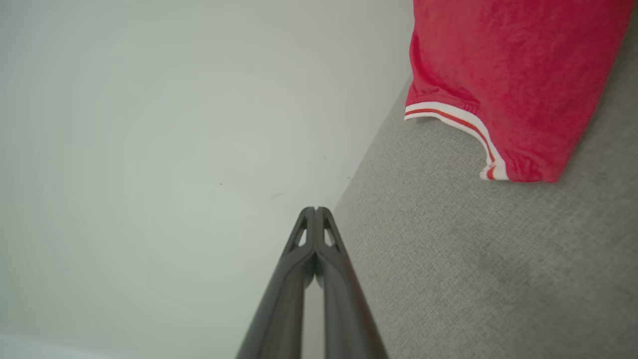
Pixel 493,325 — depth? Roughly is fine. Use a full sentence.
Pixel 493,325 lies at roughly 13 centimeters from the camera.
Guess how far pixel 318,121 is from the lens. Roughly is fine. Use a full sentence.
The z-distance from the camera to pixel 318,121 is 64 centimeters.
Tell me the distance from the viewpoint to pixel 459,172. Roughly is fine. Use a full sentence.
The range from the camera to pixel 459,172 is 19 centimeters.
From this vantage point, how far off is pixel 533,337? Roughly is fine. Use a full sentence.
The photo places pixel 533,337 at a depth of 12 centimeters.
Please tell me the depth of pixel 484,143 as seen from the camera. Roughly is fine. Use a full sentence.
Pixel 484,143 has a depth from the camera of 18 centimeters.
Say the depth of pixel 325,141. Roughly is fine. Use a full sentence.
From the viewpoint of this photo, pixel 325,141 is 67 centimeters away.
dist pixel 459,172 to pixel 325,141? Roughly is fine. Use a full sentence.
The segment joining pixel 459,172 and pixel 325,141 has a length of 50 centimeters.
How far does the camera sit from pixel 120,37? Roughly is fine. Use a full sentence.
Relative to the camera, pixel 120,37 sits at a depth of 54 centimeters.
